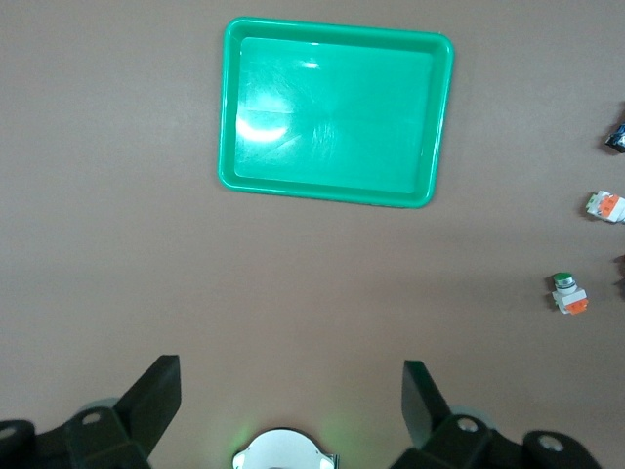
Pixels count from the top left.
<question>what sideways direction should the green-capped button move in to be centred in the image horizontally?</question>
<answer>left</answer>
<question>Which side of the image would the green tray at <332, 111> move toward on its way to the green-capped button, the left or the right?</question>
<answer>right</answer>
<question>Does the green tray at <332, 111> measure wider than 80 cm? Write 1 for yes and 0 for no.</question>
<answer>0</answer>
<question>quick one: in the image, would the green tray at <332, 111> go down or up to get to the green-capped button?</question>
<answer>down</answer>
